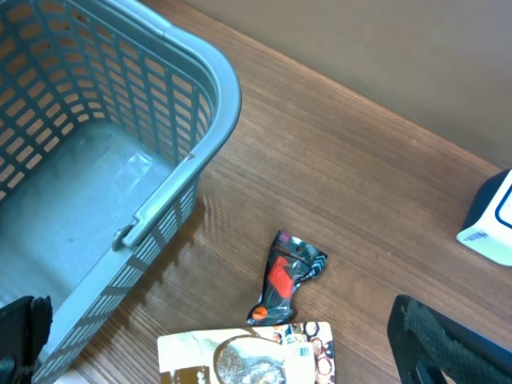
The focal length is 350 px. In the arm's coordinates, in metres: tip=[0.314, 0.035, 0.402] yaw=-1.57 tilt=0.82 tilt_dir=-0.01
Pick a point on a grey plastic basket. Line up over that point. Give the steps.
Grey plastic basket: pixel (14, 75)
Where the gripper would land: (212, 321)
Offset right in the image ≈ -0.247 m
Offset up in the image ≈ 0.280 m
Image right, in the arm's axes = (cos(yaw), sin(yaw)) = (cos(-1.57), sin(-1.57)) = (0.001, -1.000)
Image up, in the arm's axes = (-sin(yaw), cos(yaw)) = (1.000, 0.001)
Move = offset right · image right + offset up · image up = -0.247 · (0.001, -1.000) + 0.280 · (1.000, 0.001) = (0.280, 0.247) m
Target = tip + move = (0.314, 0.035) + (0.280, 0.247) = (0.594, 0.282) m
Length of the move = √(0.280² + 0.247²) = 0.373 m
Lined up already (within 0.02 m)? 0.373 ≥ 0.02, so no
